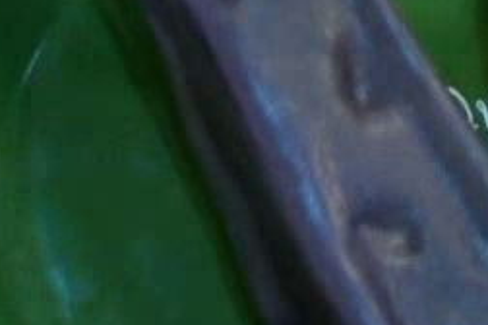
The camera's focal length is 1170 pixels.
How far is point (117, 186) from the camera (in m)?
0.215
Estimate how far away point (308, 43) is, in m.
0.185
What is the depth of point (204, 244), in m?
0.215
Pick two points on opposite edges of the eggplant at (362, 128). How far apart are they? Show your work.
Real span ≈ 4.5 cm
Endpoints: (215, 199), (443, 90)
Apparent span = sqrt((443 - 215)^2 + (199 - 90)^2) = 253 px
